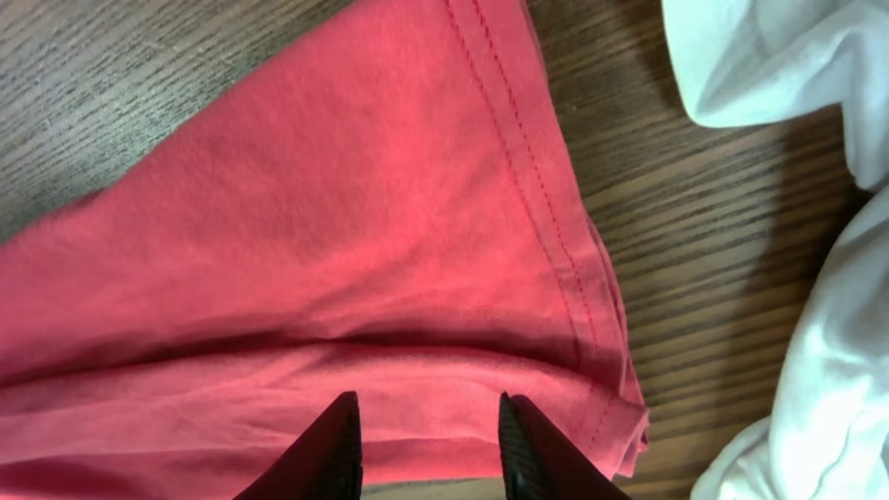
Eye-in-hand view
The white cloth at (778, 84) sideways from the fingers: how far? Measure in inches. 3 inches to the right
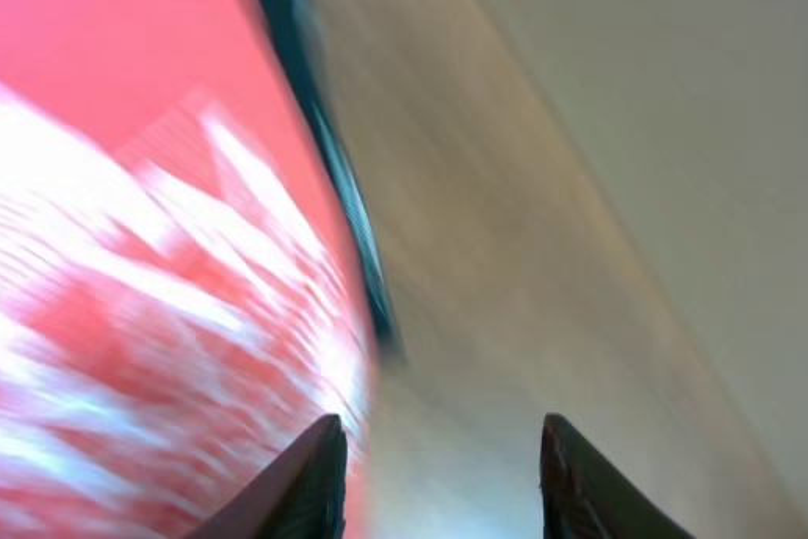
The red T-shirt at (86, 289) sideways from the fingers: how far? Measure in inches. 6 inches to the left
